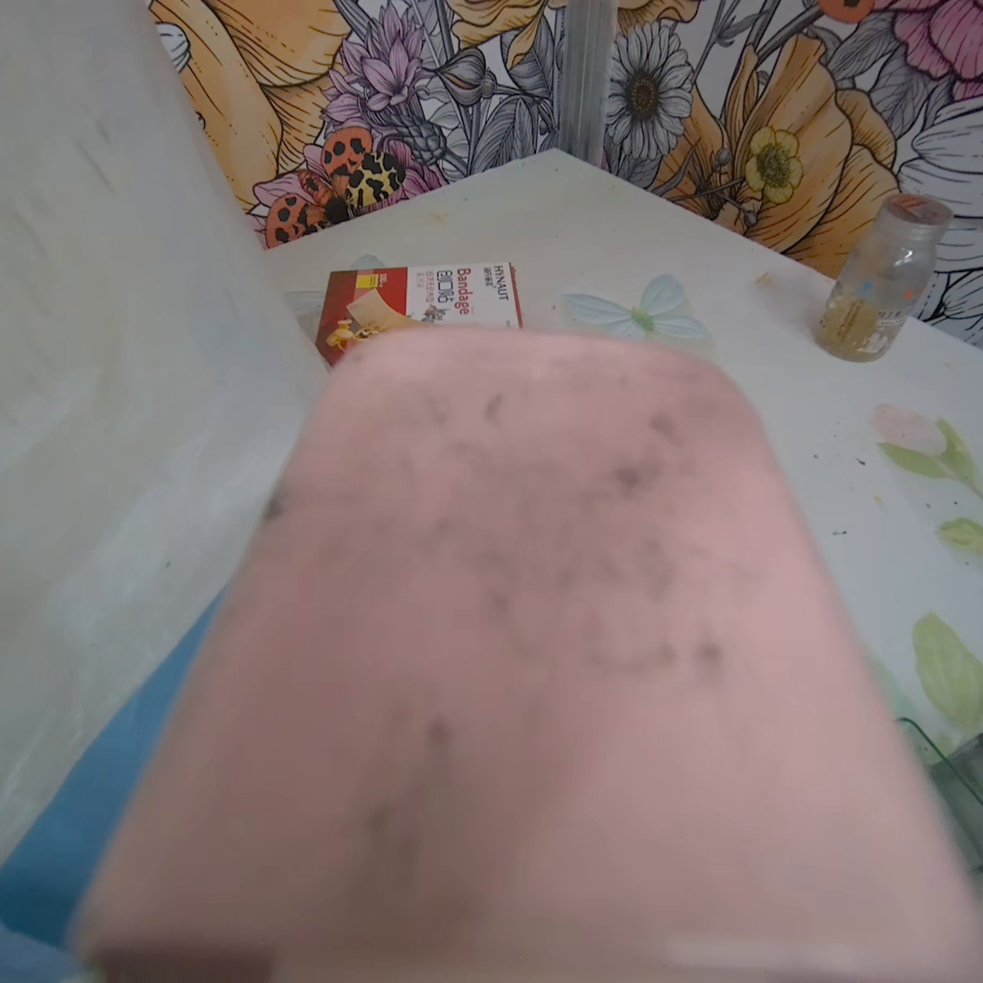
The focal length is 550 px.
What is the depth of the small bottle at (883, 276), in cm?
34.4
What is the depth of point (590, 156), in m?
0.679
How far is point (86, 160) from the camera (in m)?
0.108
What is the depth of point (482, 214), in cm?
54.7
